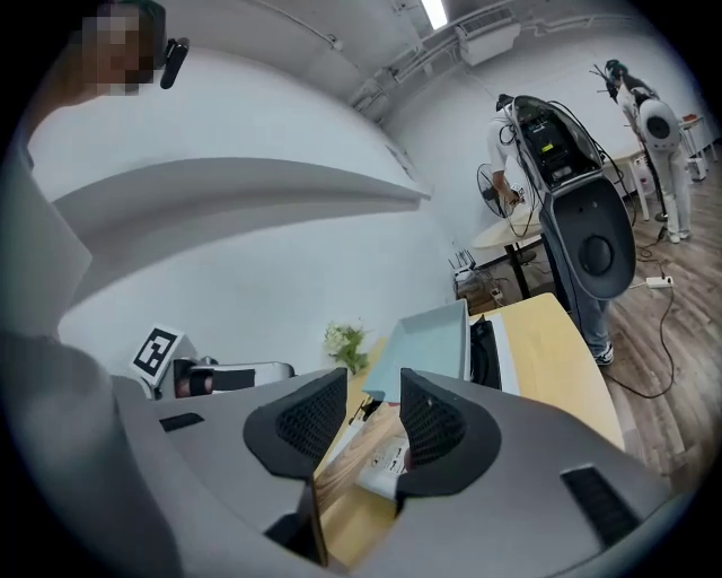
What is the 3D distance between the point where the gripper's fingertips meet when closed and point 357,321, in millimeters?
407

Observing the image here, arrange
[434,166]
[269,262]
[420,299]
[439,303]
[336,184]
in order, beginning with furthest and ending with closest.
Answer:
[434,166] > [439,303] > [420,299] > [336,184] > [269,262]

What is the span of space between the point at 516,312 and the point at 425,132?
2.946 meters

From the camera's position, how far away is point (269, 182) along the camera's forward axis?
1.621ft

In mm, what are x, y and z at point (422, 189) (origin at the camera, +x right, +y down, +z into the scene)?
(757, -1299, 2033)

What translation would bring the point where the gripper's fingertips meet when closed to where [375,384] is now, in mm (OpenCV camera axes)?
(22, 104, 144)

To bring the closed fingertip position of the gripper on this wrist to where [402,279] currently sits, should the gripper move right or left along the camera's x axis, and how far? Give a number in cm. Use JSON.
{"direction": "right", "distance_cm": 23.0}

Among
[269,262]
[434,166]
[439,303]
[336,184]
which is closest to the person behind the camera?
[269,262]

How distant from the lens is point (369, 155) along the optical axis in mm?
1073

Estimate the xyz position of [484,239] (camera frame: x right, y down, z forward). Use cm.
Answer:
(95.1, -37.3, 118.0)

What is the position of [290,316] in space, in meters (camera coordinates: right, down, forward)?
(-0.221, 0.089, 0.473)

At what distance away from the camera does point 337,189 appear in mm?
831

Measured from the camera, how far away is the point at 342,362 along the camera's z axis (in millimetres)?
539

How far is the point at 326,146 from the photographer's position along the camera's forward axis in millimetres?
670

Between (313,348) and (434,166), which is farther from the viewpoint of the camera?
(434,166)

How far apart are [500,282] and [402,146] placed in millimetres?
2498

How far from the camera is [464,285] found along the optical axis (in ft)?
5.602

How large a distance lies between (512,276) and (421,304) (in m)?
1.658

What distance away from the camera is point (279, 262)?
0.504 m

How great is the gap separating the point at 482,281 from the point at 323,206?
5.464 ft

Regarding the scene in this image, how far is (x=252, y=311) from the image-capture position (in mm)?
399

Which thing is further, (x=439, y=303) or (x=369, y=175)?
(x=439, y=303)

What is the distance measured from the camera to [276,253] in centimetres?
50.6

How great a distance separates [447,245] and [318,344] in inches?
89.06

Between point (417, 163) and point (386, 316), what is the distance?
2.636 metres

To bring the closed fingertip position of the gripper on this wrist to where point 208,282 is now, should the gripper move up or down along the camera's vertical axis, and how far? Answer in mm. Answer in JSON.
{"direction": "up", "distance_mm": 62}
